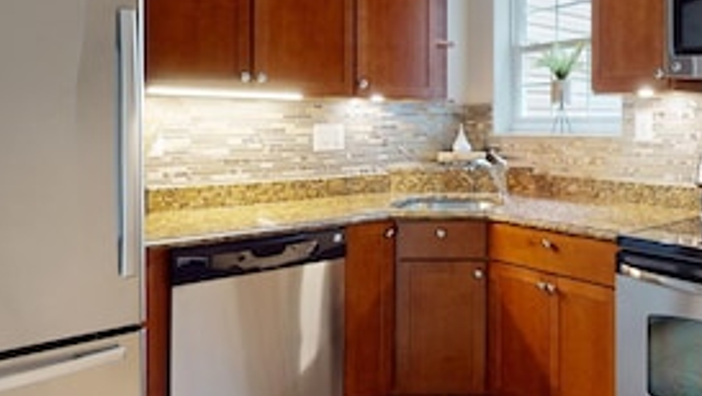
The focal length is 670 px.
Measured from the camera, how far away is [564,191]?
3088mm

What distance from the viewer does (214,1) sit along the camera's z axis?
272 cm

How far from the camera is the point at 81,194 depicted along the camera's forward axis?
2.07 m

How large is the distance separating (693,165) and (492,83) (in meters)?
1.34

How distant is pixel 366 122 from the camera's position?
3.50 metres

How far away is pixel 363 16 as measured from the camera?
309cm

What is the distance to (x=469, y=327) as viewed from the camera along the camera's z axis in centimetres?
280

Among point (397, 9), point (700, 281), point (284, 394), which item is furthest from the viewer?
point (397, 9)

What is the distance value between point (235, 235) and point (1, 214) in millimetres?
690

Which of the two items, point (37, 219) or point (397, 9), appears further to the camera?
point (397, 9)

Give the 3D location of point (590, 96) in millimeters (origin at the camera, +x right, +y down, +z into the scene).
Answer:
(1156, -496, 3067)

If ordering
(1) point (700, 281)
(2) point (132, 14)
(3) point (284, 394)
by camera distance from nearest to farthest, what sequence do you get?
(1) point (700, 281) → (2) point (132, 14) → (3) point (284, 394)

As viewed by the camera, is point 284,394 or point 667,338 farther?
point 284,394

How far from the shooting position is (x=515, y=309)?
263 cm

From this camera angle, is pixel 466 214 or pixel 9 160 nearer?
pixel 9 160

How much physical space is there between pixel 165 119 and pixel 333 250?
2.85 ft

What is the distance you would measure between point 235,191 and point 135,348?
3.41ft

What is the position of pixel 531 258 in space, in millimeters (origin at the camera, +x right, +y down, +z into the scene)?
(708, 238, 2526)

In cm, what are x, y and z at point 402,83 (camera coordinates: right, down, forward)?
(27, -54, 323)

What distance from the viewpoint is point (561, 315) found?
2.40m

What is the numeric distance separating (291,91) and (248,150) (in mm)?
381

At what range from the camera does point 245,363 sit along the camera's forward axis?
8.33 feet

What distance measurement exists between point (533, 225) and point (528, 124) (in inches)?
46.1
